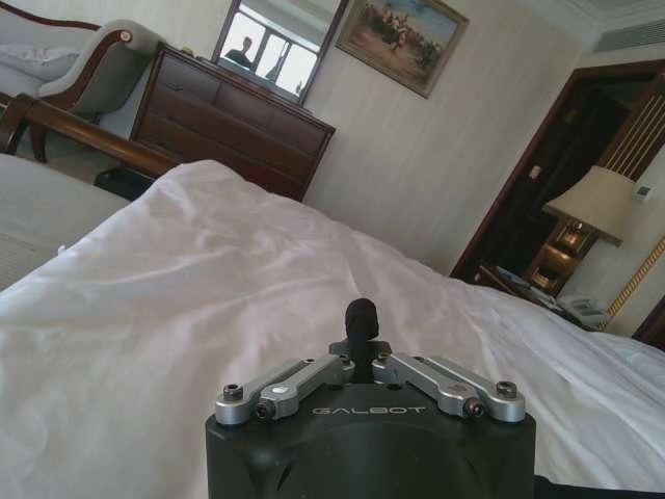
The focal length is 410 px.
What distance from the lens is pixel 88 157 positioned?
2.63m

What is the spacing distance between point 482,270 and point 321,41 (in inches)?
75.27

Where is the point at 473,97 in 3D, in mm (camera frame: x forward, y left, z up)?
(3151, -1072, 1214)

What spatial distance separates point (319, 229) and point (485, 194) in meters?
2.69

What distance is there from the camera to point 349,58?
2.96 metres

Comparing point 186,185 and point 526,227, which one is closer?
point 186,185

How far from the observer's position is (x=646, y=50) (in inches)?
102.21

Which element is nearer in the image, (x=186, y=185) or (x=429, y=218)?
(x=186, y=185)

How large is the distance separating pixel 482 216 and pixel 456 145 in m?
0.66

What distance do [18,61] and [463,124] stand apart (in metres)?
2.87

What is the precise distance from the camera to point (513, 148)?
332.0cm

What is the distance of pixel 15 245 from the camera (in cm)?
74.6

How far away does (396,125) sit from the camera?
316.3 centimetres

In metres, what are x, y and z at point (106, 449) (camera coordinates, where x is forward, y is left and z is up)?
(0.286, 0.160, -0.137)

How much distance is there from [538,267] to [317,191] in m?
1.69

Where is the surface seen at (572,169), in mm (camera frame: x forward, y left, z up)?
(3167, -1846, 658)

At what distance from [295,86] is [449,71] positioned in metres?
1.16

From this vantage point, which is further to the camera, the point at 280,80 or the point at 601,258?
the point at 280,80

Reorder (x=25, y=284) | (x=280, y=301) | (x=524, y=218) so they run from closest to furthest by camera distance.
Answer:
(x=25, y=284) → (x=280, y=301) → (x=524, y=218)

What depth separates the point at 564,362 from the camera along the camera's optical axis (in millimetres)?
1058

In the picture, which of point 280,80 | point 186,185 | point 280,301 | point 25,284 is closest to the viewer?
point 25,284

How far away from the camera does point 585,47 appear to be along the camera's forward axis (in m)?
3.12

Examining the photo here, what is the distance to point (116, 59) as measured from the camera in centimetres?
224.1
